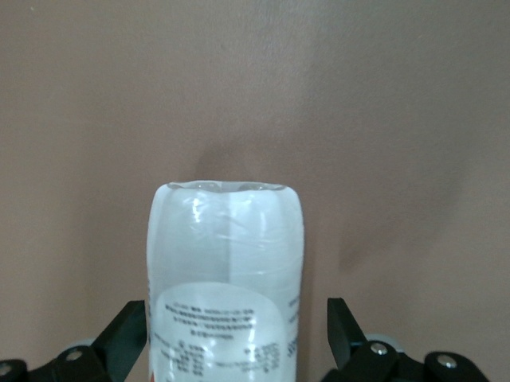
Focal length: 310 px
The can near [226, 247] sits 2 inches from the gripper's fingertips.
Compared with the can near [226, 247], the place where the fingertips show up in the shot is lower.
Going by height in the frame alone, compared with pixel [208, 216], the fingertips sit lower.
